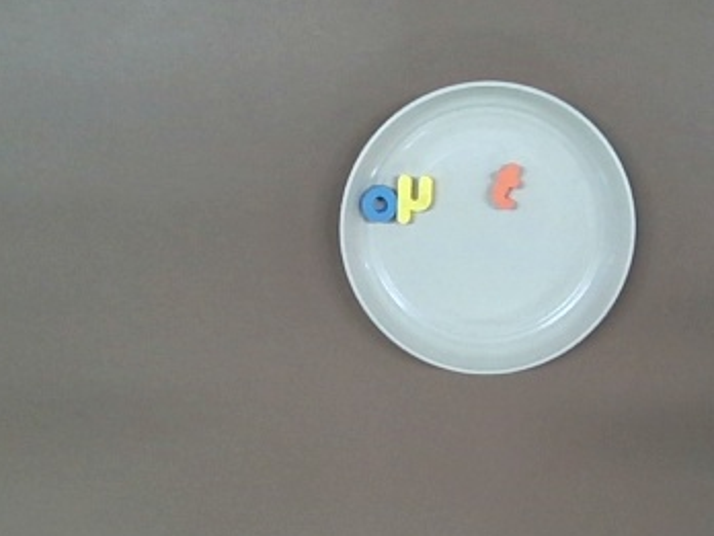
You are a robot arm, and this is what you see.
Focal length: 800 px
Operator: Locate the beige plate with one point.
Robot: x=487, y=307
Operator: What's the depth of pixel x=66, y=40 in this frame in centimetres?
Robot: Looking through the camera, pixel x=66, y=40 is about 57.8 centimetres away.
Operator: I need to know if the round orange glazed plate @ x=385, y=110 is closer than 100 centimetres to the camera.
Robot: I can't spot any round orange glazed plate.
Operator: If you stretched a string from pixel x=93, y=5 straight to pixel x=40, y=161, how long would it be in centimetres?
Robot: The actual distance between pixel x=93, y=5 and pixel x=40, y=161 is close to 11.6 centimetres.
